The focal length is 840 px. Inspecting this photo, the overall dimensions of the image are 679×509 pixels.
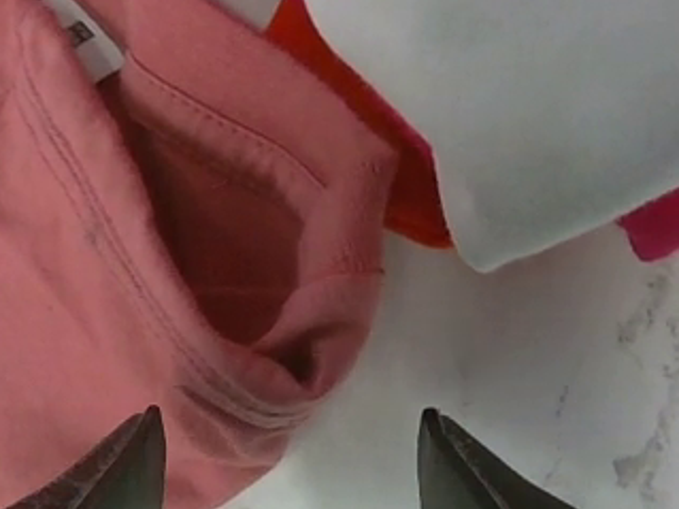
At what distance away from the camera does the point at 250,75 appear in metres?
0.173

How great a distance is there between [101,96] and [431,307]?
0.291 ft

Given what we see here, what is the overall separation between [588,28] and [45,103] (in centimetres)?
14.1

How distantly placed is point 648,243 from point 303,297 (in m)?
0.072

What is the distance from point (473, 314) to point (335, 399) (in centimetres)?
3.3

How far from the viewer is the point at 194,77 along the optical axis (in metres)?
0.177

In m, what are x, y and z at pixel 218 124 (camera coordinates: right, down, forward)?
(-0.025, -0.027, 0.175)

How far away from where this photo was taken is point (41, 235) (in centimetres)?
19.0

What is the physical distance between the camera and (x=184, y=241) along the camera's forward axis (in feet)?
0.588

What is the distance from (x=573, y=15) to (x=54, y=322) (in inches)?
5.89

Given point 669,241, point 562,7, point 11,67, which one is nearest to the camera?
point 562,7

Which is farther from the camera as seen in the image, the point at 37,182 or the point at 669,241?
the point at 37,182

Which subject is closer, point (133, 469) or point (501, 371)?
point (133, 469)

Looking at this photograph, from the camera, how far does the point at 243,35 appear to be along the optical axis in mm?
173

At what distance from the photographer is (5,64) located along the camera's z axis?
19.4 centimetres

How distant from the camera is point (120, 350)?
0.584 feet

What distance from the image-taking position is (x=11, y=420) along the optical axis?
0.194m

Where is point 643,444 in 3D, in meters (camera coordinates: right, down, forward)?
(0.053, 0.033, 0.146)

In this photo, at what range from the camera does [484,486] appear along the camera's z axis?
0.106 m

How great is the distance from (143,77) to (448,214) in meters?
0.111

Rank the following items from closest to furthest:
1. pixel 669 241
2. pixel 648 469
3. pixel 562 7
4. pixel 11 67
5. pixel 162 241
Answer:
pixel 562 7 < pixel 669 241 < pixel 648 469 < pixel 162 241 < pixel 11 67

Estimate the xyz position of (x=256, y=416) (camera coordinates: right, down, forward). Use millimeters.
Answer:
(-16, 31, 159)

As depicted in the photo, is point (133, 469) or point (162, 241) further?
point (162, 241)
